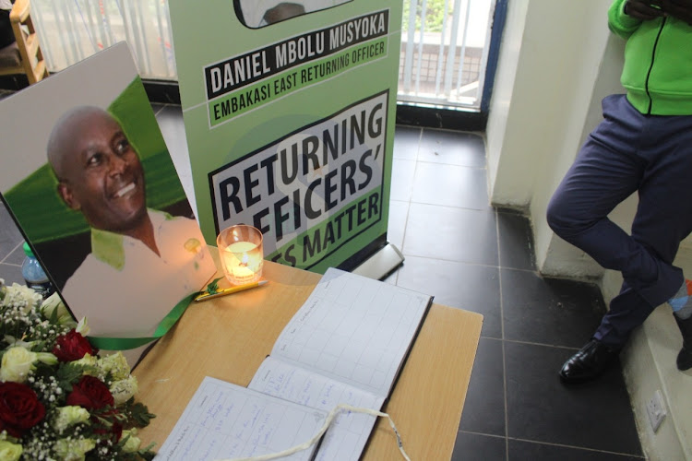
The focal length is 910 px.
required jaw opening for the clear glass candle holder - 0.07 m.
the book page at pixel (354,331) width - 0.19 m.
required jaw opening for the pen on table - 0.01 m.
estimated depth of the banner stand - 2.51 m.
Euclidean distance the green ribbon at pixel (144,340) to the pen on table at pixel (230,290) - 0.17 m.
